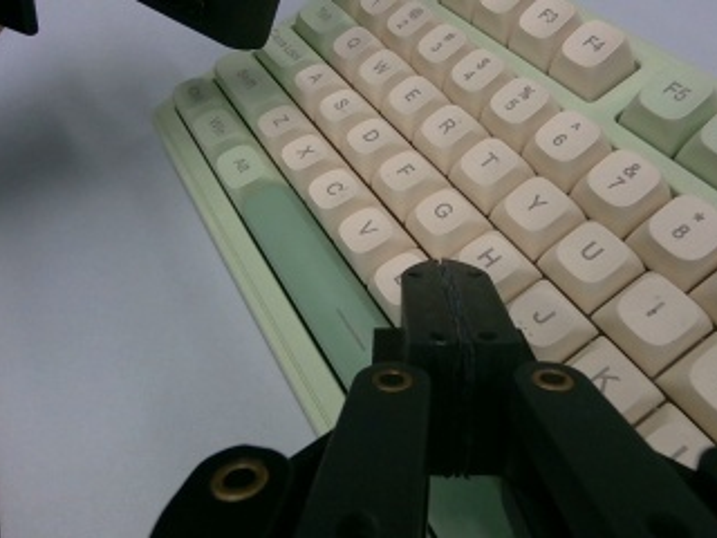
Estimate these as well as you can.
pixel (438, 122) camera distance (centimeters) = 14.3
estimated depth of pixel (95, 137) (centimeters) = 23.8
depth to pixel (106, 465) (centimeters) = 15.1
